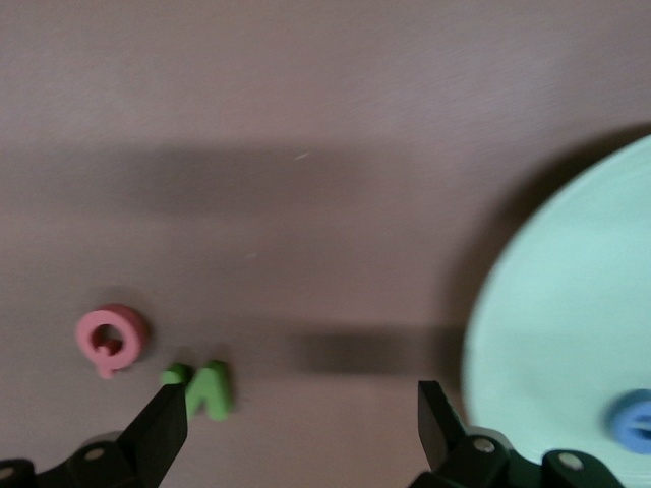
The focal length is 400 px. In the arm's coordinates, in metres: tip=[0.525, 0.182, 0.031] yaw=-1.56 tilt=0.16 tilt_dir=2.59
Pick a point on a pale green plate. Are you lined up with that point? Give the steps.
Pale green plate: at (559, 340)
Where the gripper would land: (311, 348)
Offset right in the picture ≈ 0.117 m
Offset up in the picture ≈ 0.010 m
Picture right, in the arm's axes = (cos(yaw), sin(yaw)) = (cos(-1.56), sin(-1.56)) = (0.011, -1.000)
Picture up, in the arm's axes = (-sin(yaw), cos(yaw)) = (1.000, 0.011)
Move = offset right × picture right + offset up × picture up = 0.117 × (0.011, -1.000) + 0.010 × (1.000, 0.011) = (0.011, -0.117) m
Target = tip + move = (0.525, 0.182) + (0.011, -0.117) = (0.536, 0.065) m
Length of the move = √(0.011² + (-0.117)²) = 0.118 m
Lined up (within 0.02 m)? 0.118 ≥ 0.02, so no
